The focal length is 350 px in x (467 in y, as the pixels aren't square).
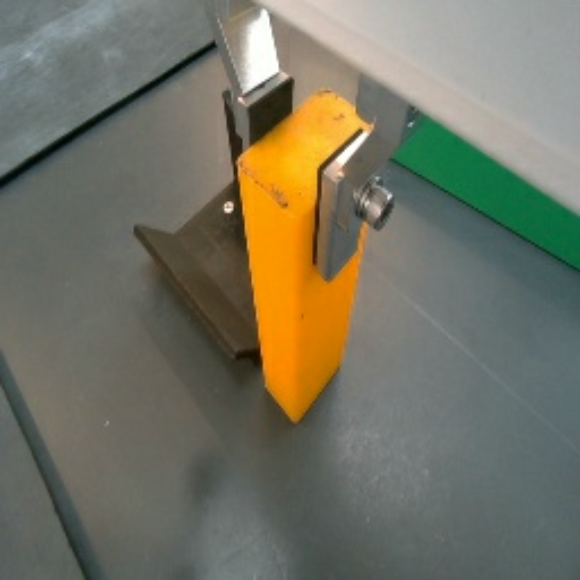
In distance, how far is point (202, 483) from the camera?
225mm

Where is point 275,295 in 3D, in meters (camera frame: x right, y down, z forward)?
(-0.004, 0.002, 0.172)

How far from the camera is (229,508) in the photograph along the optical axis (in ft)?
0.72

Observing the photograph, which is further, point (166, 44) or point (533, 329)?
point (166, 44)

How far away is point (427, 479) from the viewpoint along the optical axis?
0.22m

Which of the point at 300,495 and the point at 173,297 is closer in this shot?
the point at 300,495

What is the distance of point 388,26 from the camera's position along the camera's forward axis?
7.0cm

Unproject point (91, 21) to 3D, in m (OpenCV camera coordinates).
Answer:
(-0.210, -0.221, 0.384)

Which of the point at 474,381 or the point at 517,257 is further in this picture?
the point at 517,257

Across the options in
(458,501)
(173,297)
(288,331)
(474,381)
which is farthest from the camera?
(173,297)

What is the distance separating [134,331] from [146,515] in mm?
103

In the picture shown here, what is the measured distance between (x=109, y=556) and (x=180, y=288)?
0.13 m

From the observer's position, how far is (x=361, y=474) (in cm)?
22.4

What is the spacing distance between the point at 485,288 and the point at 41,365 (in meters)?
0.35

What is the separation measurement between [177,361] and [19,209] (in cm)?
21.4

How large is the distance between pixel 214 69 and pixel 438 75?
0.42 m

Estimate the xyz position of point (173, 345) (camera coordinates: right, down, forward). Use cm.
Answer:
(-8.4, 3.2, 26.8)

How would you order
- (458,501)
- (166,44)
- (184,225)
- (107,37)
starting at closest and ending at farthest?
(458,501) → (184,225) → (107,37) → (166,44)

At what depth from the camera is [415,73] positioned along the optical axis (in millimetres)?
69

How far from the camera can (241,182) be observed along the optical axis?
144 mm

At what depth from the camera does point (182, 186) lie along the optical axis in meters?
0.34

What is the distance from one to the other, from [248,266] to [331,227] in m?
0.17

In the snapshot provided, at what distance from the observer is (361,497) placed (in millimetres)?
218
